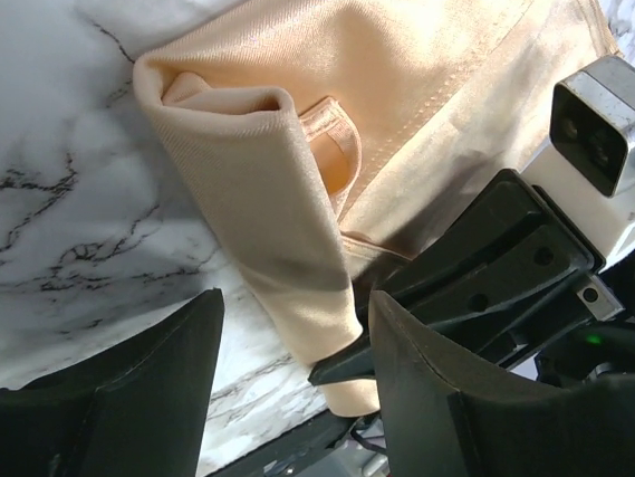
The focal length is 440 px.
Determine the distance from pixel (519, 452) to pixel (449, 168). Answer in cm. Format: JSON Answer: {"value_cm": 19.0}
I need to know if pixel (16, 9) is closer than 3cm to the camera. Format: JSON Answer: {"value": false}
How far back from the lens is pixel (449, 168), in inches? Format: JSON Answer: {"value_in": 8.8}
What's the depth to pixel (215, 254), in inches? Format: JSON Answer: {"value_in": 5.7}
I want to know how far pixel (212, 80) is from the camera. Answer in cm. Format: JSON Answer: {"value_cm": 10.2}
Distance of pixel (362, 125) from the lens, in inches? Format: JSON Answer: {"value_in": 6.0}
